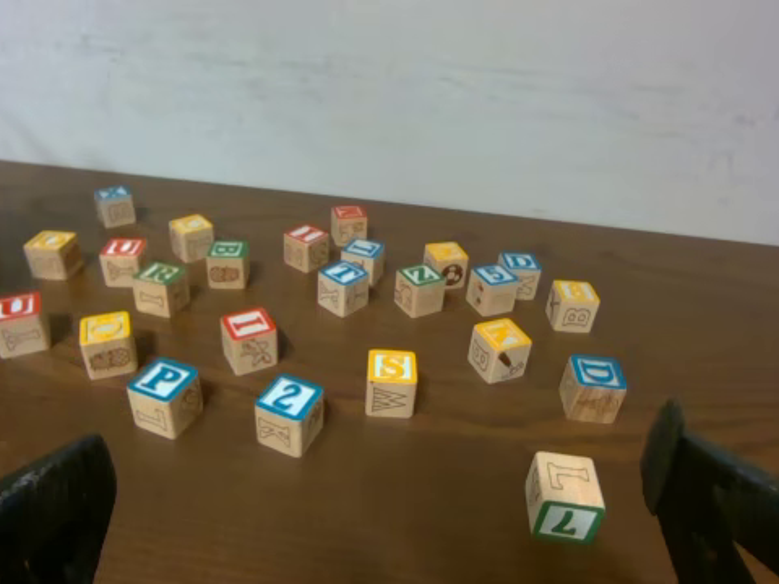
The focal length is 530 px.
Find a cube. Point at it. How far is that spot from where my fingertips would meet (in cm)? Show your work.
Where the fingertips would meet: at (373, 483), depth ≈ 9.5 cm
Cube: at (562, 487), depth ≈ 25.8 cm
Forward = object depth - fingertip depth = 25.8 - 9.5 = 16.3 cm
Right of the fingertips ≈ 9.3 cm
Down from the fingertips ≈ 6.3 cm
Distance = √(forward² + right² + down²) = √(16.3² + 9.3² + 6.3²) = 19.8 cm
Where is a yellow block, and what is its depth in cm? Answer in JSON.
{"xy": [104, 326], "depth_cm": 34.0}
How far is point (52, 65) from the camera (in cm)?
59.1
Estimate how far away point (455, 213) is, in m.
0.605
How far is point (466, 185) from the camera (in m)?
0.600
